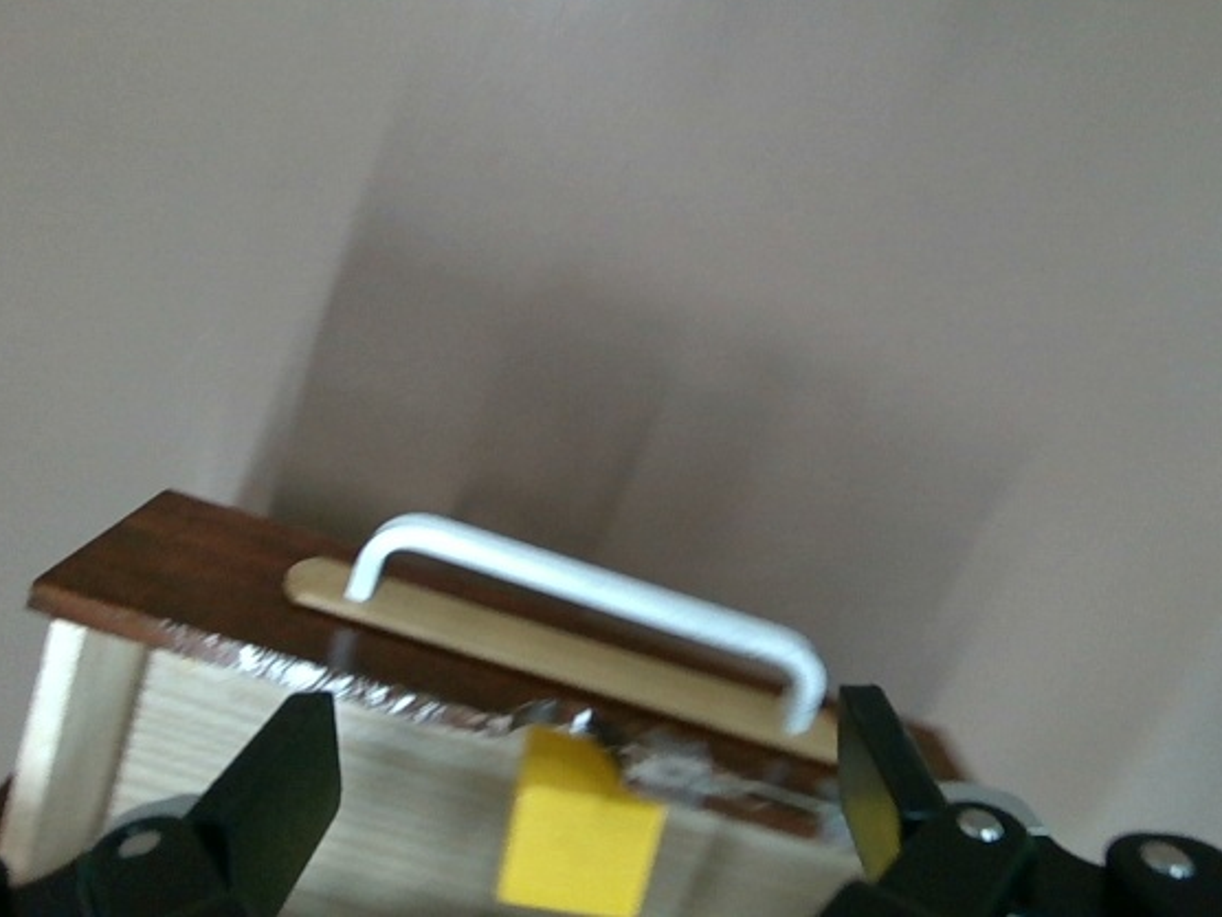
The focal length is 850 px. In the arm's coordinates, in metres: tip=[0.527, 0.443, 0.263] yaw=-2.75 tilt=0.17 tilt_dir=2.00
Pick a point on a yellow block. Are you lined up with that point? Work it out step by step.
Yellow block: pixel (583, 838)
Spot straight below the gripper: (613, 363)
Gap right in the image ~ -0.010 m
Gap up in the image ~ -0.117 m
Image right, in the arm's axes = (cos(yaw), sin(yaw)) = (cos(-2.75), sin(-2.75)) = (-0.924, -0.382)
Image up, in the arm's axes = (-sin(yaw), cos(yaw)) = (0.382, -0.924)
Move = gap right * image right + gap up * image up = -0.010 * (-0.924, -0.382) + (-0.117) * (0.382, -0.924) = (-0.035, 0.112) m
New position = tip + move = (0.527, 0.443) + (-0.035, 0.112) = (0.492, 0.555) m
Length of the move = sqrt((-0.035)**2 + 0.112**2) = 0.117 m
Lined up (within 0.02 m)? 0.117 >= 0.02, so no
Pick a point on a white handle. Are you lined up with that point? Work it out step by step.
White handle: pixel (563, 577)
Spot straight below the gripper: (613, 363)
Gap right in the image ~ -0.015 m
Gap up in the image ~ -0.033 m
Image right, in the arm's axes = (cos(yaw), sin(yaw)) = (cos(-2.75), sin(-2.75)) = (-0.924, -0.382)
Image up, in the arm's axes = (-sin(yaw), cos(yaw)) = (0.382, -0.924)
Move = gap right * image right + gap up * image up = -0.015 * (-0.924, -0.382) + (-0.033) * (0.382, -0.924) = (0.001, 0.036) m
New position = tip + move = (0.527, 0.443) + (0.001, 0.036) = (0.528, 0.479) m
Length of the move = sqrt(0.001**2 + 0.036**2) = 0.036 m
Lined up (within 0.02 m)? 0.036 >= 0.02, so no
